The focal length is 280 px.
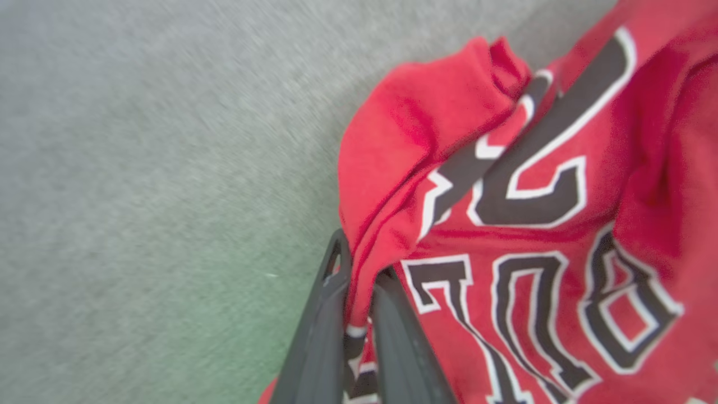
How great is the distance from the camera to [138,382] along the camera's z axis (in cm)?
10.8

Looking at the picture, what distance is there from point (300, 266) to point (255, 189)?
36 mm

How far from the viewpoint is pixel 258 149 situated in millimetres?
113

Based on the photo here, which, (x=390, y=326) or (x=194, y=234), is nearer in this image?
(x=390, y=326)

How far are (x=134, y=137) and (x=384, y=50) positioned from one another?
0.367ft

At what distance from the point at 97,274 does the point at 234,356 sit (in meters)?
0.067

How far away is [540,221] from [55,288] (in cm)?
20.1

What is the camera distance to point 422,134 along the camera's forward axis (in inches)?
3.63

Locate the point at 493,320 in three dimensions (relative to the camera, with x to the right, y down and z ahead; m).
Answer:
(0.054, 0.051, 0.108)

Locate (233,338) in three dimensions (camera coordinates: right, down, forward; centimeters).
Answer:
(-5.0, 5.9, 11.0)

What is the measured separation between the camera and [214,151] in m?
0.113

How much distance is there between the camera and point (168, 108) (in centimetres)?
11.4

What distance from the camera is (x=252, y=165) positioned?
0.113 metres

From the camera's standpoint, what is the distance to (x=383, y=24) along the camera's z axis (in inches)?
4.58

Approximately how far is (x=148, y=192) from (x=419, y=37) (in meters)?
0.131

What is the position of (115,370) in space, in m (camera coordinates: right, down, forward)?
(-0.101, 0.074, 0.108)

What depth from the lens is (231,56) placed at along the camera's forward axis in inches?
4.54

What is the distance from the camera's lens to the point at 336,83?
0.376 ft

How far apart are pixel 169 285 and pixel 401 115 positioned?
11.4 cm

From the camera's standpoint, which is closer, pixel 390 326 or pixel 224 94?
pixel 390 326

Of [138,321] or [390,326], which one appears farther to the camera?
[138,321]
